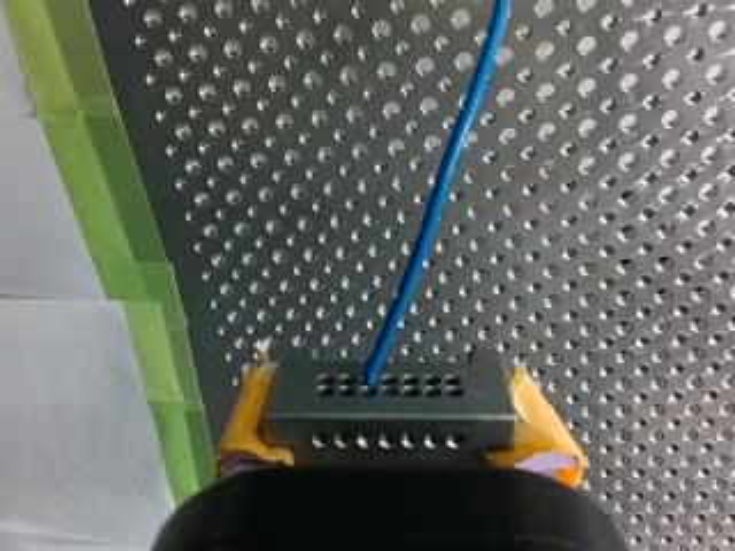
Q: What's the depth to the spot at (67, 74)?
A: Somewhere near 39.4 centimetres.
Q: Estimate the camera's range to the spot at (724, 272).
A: 37.9 centimetres from the camera.
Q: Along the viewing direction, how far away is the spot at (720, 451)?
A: 43.1 centimetres, roughly.
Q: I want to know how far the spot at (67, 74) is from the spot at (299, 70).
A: roughly 13.3 centimetres
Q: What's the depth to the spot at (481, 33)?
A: The camera is 34.7 centimetres from the spot at (481, 33).
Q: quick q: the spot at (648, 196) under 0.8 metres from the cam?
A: yes
